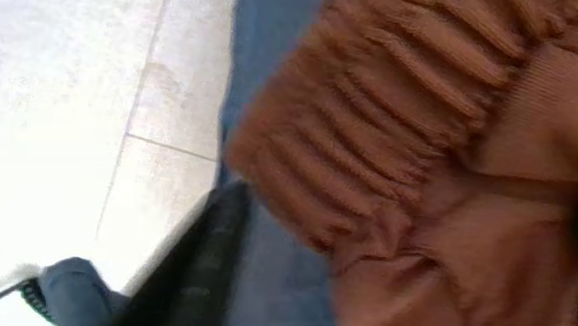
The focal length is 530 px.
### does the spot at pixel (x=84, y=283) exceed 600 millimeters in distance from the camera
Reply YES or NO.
NO

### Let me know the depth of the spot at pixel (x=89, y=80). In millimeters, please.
Roughly 635 millimeters.

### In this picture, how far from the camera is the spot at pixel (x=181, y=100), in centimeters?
I'd say 65.9 centimeters.

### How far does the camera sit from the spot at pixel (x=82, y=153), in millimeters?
The depth is 641 millimeters.

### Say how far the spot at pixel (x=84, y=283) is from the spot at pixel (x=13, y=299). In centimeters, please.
Somewhere around 43.2 centimeters.

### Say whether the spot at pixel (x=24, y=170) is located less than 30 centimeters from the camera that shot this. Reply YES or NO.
NO

